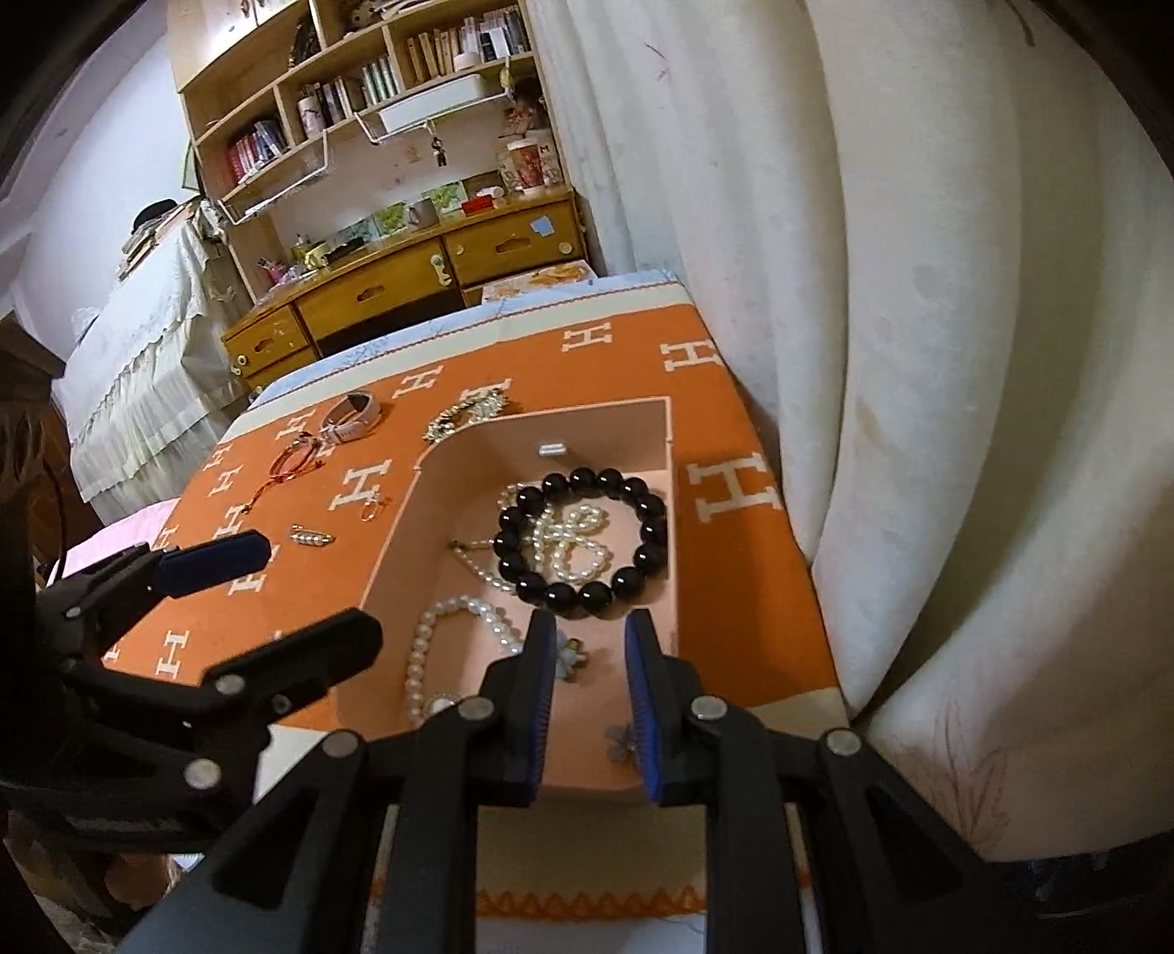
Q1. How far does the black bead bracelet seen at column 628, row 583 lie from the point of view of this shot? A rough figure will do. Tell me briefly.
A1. 19 cm.

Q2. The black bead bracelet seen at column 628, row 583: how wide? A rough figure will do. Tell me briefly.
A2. I'd say 8 cm.

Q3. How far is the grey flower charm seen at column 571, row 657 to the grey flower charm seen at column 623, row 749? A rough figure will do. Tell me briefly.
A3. Looks like 4 cm.

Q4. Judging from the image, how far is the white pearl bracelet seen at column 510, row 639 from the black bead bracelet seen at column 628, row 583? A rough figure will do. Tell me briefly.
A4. Somewhere around 6 cm.

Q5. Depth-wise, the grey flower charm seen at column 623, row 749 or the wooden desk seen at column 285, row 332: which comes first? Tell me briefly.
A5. The grey flower charm is nearer the lens.

